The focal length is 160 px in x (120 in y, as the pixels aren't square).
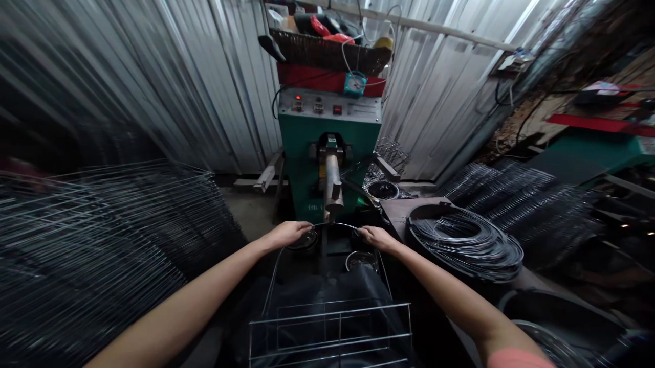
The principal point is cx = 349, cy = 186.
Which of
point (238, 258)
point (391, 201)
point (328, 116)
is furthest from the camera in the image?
point (391, 201)

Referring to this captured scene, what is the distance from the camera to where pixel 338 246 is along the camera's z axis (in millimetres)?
1092

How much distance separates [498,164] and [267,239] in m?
1.94

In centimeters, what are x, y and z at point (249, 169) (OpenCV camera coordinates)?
(-85.4, -19.6, 138.0)

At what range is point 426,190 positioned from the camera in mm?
1887

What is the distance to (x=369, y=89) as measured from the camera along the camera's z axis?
1.985ft

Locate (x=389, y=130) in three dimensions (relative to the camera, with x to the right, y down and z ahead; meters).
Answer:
(0.302, -0.576, 1.236)

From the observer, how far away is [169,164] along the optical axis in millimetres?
526

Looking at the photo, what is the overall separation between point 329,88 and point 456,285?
770mm

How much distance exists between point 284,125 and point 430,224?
2.578ft

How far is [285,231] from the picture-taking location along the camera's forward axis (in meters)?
0.34

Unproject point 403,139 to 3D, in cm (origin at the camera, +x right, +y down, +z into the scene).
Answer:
(43.2, -51.5, 131.7)

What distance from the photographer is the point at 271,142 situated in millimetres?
1203

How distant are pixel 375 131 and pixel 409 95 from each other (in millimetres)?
741

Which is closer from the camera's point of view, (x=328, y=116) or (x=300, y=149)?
(x=328, y=116)

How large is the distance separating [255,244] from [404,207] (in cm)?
75.2

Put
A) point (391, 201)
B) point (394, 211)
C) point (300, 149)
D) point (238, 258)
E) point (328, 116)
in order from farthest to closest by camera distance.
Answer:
point (391, 201) → point (394, 211) → point (300, 149) → point (328, 116) → point (238, 258)

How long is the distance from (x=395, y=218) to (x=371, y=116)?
588mm

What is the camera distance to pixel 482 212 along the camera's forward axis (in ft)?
4.38

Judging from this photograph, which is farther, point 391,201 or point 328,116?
point 391,201

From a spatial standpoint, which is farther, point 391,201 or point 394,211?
point 391,201

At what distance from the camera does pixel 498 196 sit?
1.31m

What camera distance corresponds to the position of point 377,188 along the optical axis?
4.427 ft
